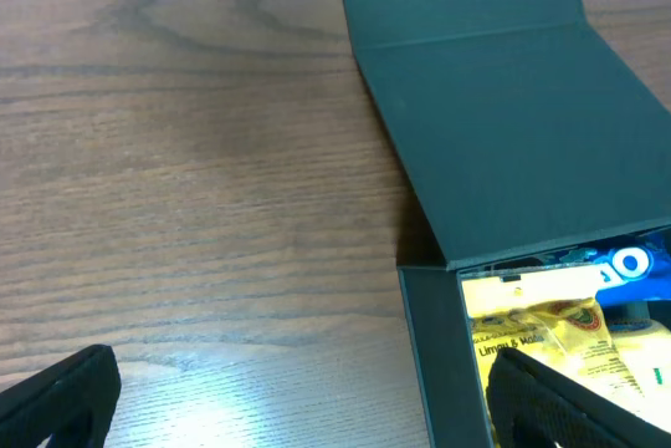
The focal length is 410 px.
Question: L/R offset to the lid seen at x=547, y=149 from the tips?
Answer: right by 15.8 cm

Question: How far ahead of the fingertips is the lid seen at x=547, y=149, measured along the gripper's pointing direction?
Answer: 18.0 cm

